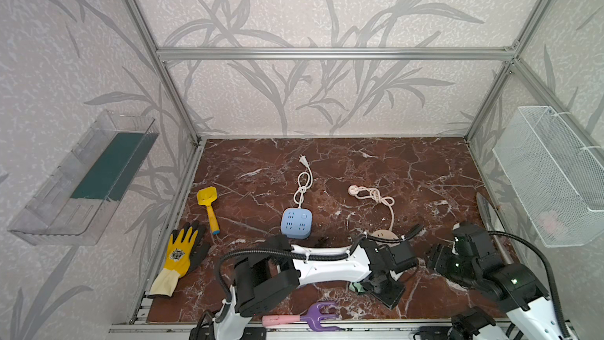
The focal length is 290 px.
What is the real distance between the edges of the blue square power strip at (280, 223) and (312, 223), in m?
0.108
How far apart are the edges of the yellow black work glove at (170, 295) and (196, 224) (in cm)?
21.6
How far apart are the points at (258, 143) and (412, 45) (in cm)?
70.3
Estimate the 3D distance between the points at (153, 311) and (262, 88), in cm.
79.7
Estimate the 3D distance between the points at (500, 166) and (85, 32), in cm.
119.4
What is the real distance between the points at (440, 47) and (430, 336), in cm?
88.5
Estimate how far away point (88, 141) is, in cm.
71.2
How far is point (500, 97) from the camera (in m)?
1.080
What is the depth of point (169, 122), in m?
1.087
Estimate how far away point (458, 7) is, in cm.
88.4
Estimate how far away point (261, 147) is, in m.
1.215
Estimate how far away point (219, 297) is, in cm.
82.7
